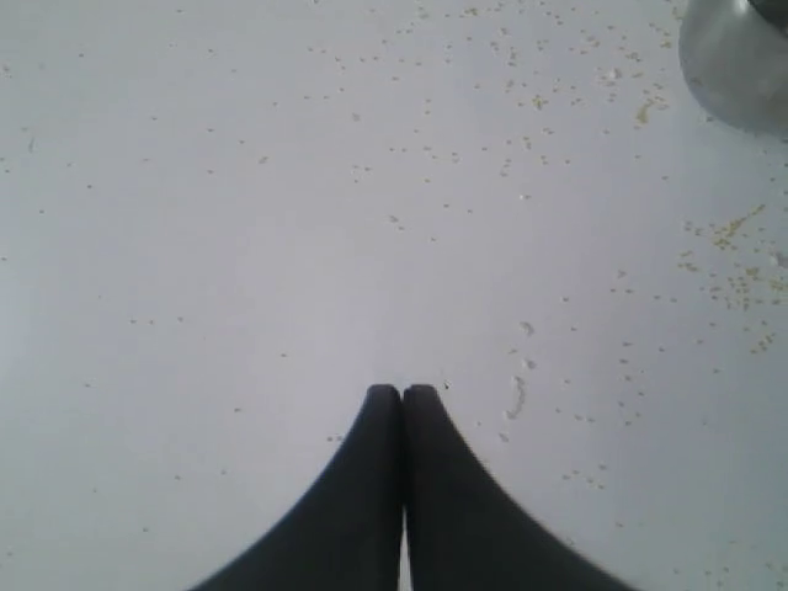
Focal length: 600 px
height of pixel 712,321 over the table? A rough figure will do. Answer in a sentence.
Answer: Its height is 0 centimetres.
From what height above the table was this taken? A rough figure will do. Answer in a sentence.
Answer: It's 27 centimetres up.
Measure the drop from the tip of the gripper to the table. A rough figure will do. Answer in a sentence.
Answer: The drop is 15 centimetres.
